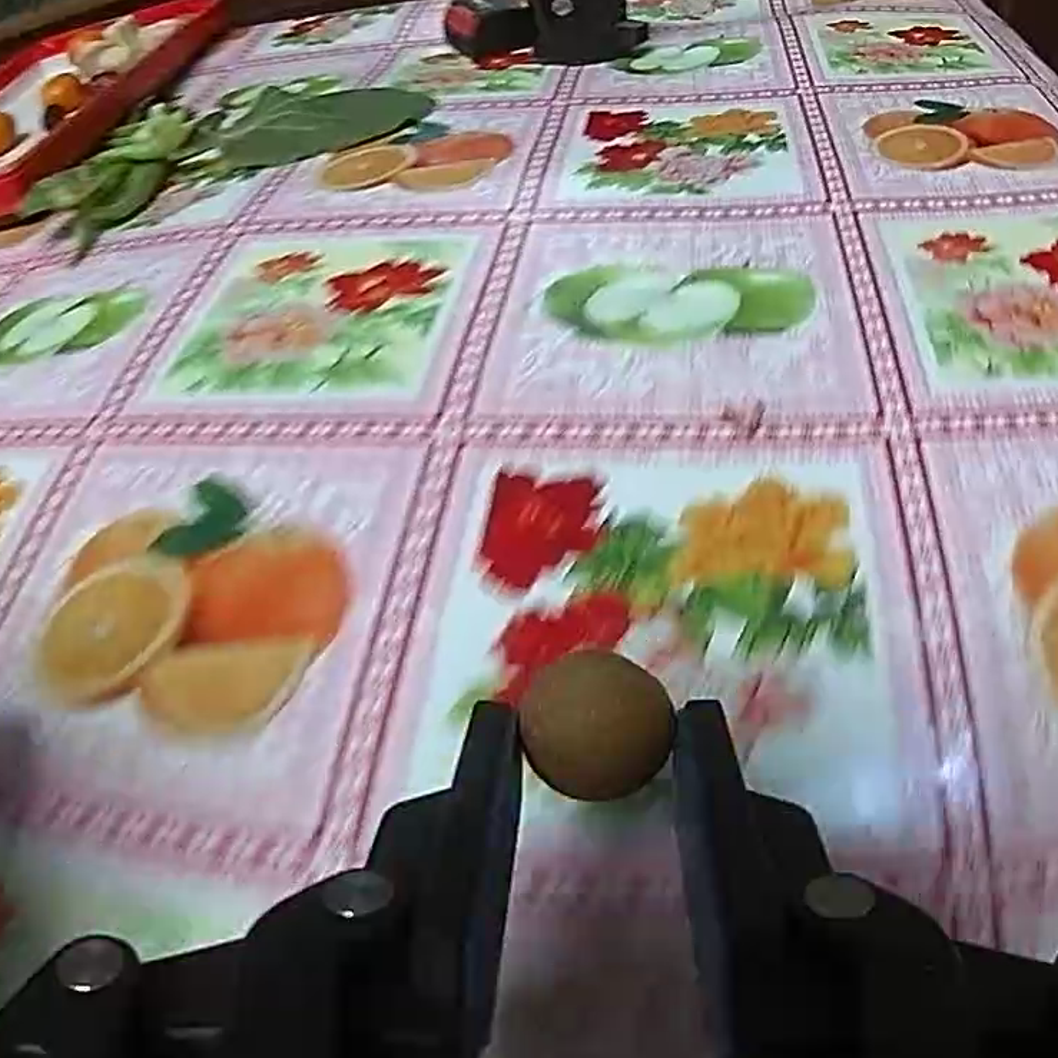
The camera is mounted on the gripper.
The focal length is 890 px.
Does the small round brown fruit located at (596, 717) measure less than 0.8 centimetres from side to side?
No.
